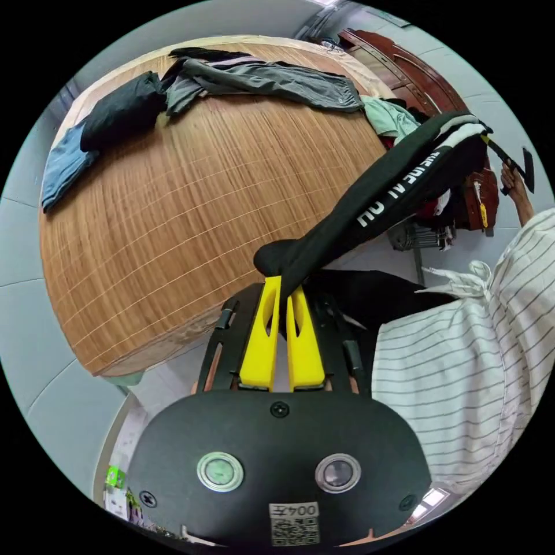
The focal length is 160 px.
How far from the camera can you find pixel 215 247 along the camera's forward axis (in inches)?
11.70

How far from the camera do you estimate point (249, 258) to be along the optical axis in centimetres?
31.8

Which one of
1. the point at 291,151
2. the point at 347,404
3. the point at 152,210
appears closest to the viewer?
the point at 347,404

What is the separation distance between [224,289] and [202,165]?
0.27 meters

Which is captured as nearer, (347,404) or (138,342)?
(347,404)

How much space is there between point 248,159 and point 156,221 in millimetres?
233

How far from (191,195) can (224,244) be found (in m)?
0.12

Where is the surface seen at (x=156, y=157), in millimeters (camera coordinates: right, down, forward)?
(-266, -272, 230)

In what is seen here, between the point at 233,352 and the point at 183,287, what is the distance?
27.0cm

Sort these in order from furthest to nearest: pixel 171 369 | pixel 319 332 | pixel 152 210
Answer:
pixel 171 369
pixel 152 210
pixel 319 332

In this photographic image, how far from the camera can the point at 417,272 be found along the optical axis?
4.277 ft

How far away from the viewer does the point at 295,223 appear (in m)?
0.34

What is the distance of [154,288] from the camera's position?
0.26 metres

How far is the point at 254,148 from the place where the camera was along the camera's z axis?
29.8 centimetres

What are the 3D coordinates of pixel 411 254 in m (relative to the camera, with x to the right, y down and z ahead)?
(1.258, -0.269, 1.237)

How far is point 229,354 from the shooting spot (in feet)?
0.22

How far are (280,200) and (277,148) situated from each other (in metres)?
0.15

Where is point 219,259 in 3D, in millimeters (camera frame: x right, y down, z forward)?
(-114, -45, 301)

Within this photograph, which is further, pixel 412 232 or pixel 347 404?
pixel 412 232

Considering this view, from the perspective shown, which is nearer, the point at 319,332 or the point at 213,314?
the point at 319,332

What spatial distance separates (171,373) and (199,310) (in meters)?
0.75

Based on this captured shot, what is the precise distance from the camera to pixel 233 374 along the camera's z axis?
0.201 ft

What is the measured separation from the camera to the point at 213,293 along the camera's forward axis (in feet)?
0.99
